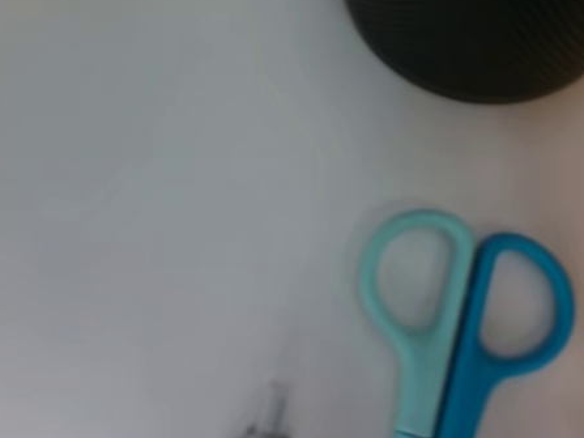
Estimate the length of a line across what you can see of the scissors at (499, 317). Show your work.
True size: about 4.6 cm
Opposite edges: (389, 341), (574, 302)
Size in the image = sqrt((574 - 389)^2 + (341 - 302)^2) = 189 px
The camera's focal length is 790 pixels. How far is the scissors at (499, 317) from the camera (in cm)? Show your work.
Depth = focal length * true size / size in the image = 790 * 4.6 / 189 = 19.2 cm
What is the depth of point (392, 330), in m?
0.197
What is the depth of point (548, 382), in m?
0.193
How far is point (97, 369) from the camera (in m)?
0.199
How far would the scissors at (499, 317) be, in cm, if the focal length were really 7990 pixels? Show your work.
Depth = focal length * true size / size in the image = 7990 * 4.6 / 189 = 194.5 cm
